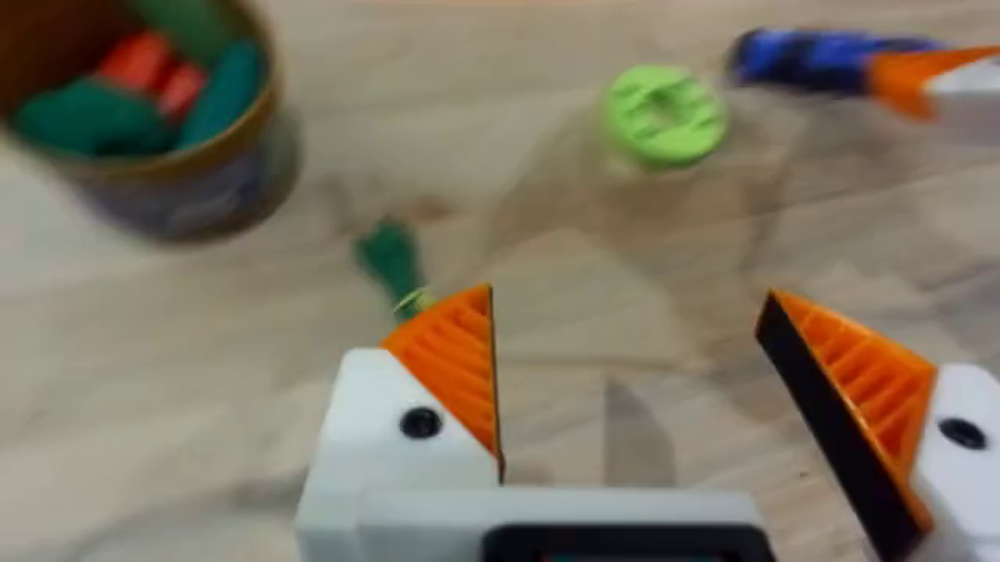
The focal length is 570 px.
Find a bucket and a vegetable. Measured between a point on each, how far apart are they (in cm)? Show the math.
Bucket: pixel (142, 116), depth ≈ 29.3 cm
Vegetable: pixel (388, 258), depth ≈ 36.3 cm
Gap across the image ≈ 13.3 cm
Depth gap = 36.3 - 29.3 = 7.0 cm
Distance = √(gap across the image² + depth gap²) = √(13.3² + 7.0²) = 15.0 cm
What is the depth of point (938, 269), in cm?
42.6
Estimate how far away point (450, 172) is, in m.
0.388
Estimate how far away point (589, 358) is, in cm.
36.4
